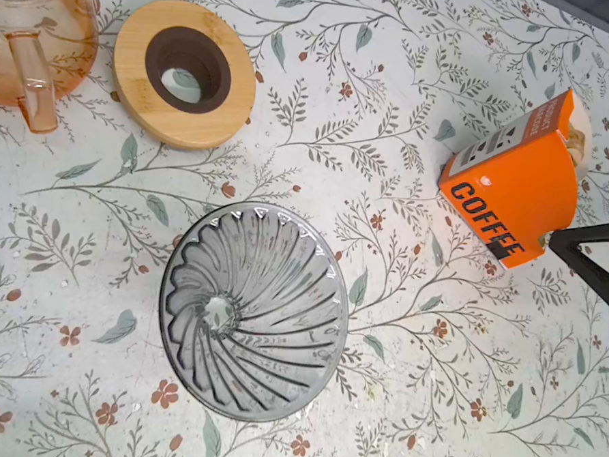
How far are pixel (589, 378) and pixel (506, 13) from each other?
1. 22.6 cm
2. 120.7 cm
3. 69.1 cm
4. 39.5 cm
4
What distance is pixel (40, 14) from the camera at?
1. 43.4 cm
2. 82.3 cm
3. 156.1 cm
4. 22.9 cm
4
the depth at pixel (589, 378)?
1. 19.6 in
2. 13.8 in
1
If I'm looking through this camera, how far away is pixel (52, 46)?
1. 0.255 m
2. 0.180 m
1
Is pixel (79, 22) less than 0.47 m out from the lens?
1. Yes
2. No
1
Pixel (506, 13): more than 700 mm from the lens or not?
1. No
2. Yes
1
